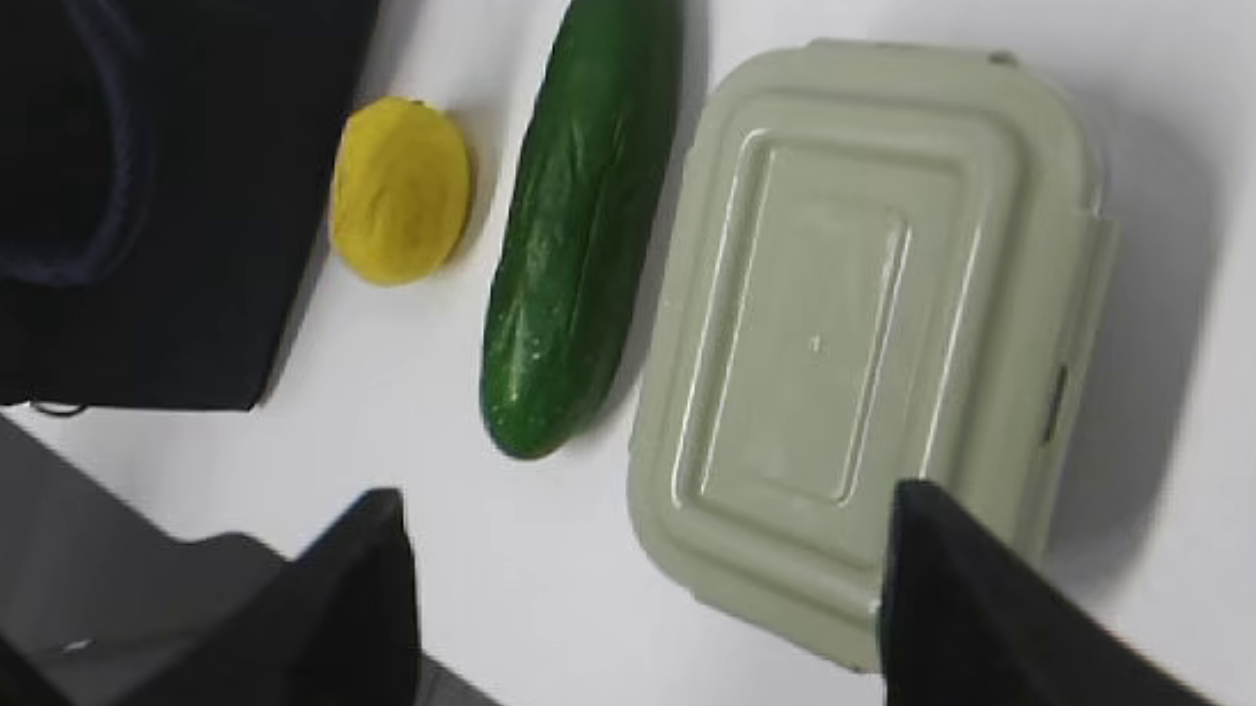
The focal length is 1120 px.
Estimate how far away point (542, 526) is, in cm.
38.8
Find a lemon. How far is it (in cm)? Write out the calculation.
Location: (404, 177)
Endpoints: (386, 282), (416, 101)
Span in pixels = √((416 − 386)² + (282 − 101)²) = 183 px
Actual span ≈ 6.4 cm
Depth = focal length × actual span / span in pixels = 1120 × 6.4 / 183 = 39.2 cm
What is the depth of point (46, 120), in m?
0.353
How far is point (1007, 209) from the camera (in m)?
0.235
